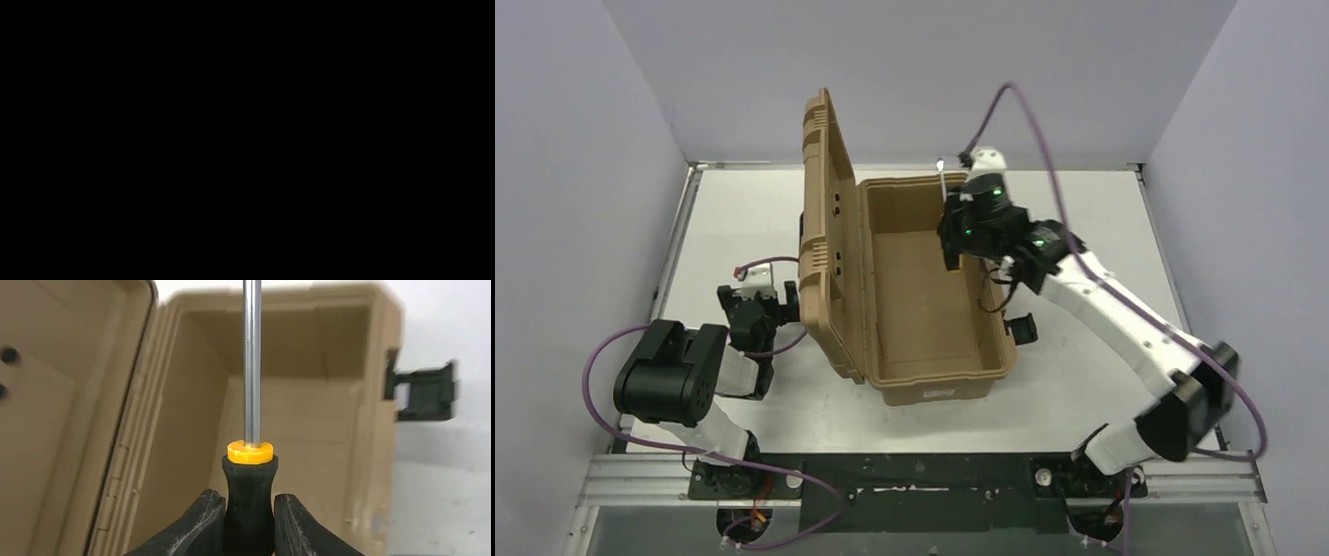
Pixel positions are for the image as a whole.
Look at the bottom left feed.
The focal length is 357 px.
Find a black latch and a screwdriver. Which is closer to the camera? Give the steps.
Black latch: pixel (423, 392), depth ≈ 31.5 cm
Screwdriver: pixel (248, 476), depth ≈ 12.9 cm
Compare the depths: 12.9 < 31.5
Closer: screwdriver
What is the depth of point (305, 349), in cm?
42.4
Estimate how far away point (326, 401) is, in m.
0.474
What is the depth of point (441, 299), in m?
0.485
